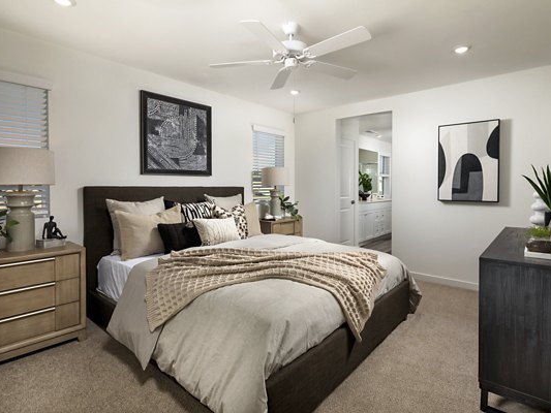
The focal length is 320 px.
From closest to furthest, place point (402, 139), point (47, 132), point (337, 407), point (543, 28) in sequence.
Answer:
point (337, 407) < point (543, 28) < point (47, 132) < point (402, 139)

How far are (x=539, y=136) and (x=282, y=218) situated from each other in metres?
3.16

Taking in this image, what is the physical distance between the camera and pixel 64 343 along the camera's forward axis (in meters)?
2.62

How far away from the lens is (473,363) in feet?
7.27

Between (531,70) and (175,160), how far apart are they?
158 inches

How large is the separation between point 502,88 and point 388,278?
8.76 ft

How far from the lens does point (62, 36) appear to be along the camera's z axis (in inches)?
110

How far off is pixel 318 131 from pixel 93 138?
3.27 m

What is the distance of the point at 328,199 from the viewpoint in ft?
17.3

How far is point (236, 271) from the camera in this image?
215 cm

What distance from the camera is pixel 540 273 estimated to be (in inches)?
60.5

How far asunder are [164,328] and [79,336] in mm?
1169

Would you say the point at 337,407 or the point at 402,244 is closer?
the point at 337,407

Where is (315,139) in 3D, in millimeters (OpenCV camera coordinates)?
(671, -1101, 5329)

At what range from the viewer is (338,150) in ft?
17.1

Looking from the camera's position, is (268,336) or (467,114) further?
(467,114)

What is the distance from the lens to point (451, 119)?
3888mm

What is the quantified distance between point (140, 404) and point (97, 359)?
706mm

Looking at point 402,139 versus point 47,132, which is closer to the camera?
point 47,132

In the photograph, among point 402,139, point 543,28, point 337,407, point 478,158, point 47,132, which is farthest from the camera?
point 402,139

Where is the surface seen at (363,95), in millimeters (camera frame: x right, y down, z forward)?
(1202, -1515, 4373)

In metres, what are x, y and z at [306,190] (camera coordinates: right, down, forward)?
(0.53, -0.27, 5.50)

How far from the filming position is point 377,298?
8.01 ft
